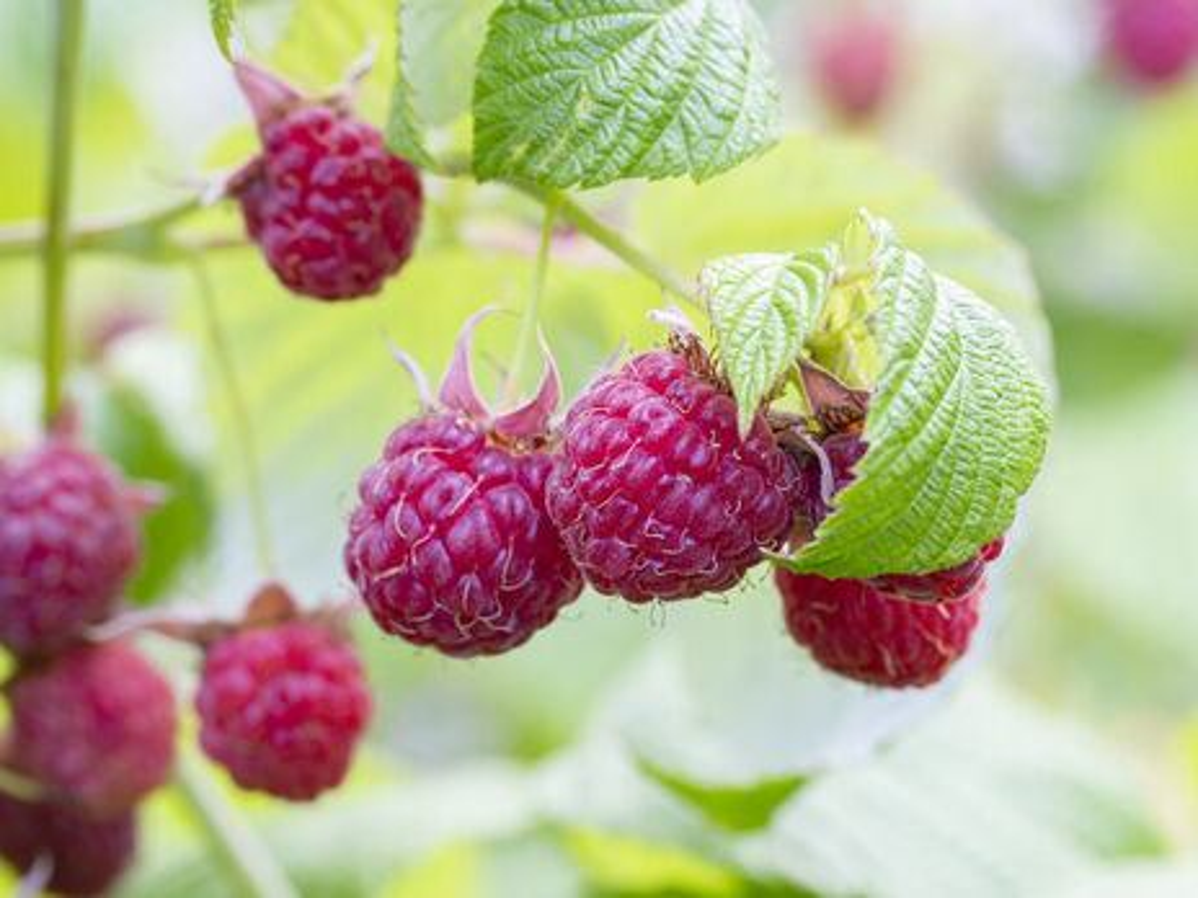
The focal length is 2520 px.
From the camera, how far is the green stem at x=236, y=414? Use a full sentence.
The z-distance from the camera to the green stem at x=236, y=414 is 284 mm.

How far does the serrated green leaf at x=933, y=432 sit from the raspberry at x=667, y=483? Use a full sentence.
The raspberry at x=667, y=483 and the serrated green leaf at x=933, y=432 sit about 22 mm from each other.

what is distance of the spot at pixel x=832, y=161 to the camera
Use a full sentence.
From the viewpoint of this photo, the spot at pixel x=832, y=161 is 260 mm away.

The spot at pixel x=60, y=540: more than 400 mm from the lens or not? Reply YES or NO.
NO

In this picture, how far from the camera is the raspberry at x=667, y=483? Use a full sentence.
The raspberry at x=667, y=483 sits 195 mm from the camera.

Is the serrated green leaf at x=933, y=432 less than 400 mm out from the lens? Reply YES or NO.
YES

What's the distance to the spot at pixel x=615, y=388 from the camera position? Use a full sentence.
The estimated depth of the spot at pixel x=615, y=388 from the camera is 199 mm.

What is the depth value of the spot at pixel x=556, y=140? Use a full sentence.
The spot at pixel x=556, y=140 lies at roughly 197 mm from the camera.

